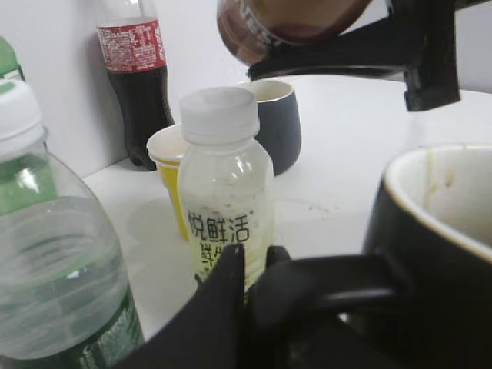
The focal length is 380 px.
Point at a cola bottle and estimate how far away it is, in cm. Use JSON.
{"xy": [139, 77], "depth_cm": 39.3}
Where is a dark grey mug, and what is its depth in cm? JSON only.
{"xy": [276, 124], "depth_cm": 37.8}
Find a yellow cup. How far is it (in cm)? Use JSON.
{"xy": [171, 177], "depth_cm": 28.9}
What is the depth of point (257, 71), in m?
0.16
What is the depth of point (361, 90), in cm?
64.3
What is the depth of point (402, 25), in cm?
15.0
